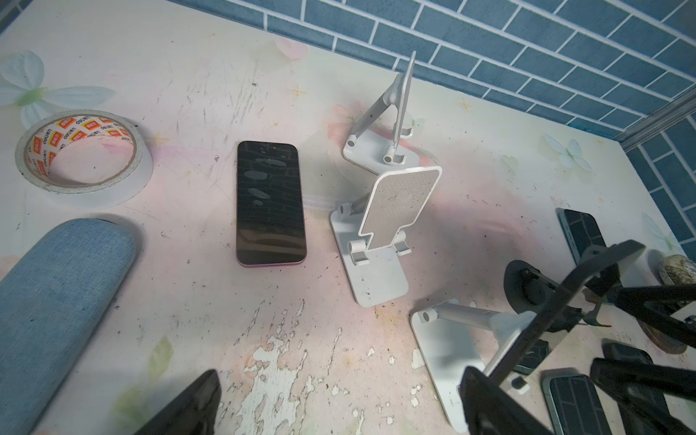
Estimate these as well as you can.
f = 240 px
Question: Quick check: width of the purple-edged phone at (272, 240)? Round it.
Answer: The purple-edged phone at (272, 240): about 7cm.

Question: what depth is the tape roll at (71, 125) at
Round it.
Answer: Approximately 24cm.

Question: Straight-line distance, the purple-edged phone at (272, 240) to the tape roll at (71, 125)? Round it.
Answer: Around 22cm, point to point.

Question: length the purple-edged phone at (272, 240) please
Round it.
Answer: Probably 15cm.

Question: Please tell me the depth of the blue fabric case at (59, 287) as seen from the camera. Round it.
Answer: Maybe 18cm.

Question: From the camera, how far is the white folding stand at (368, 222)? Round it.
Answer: Somewhere near 23cm.

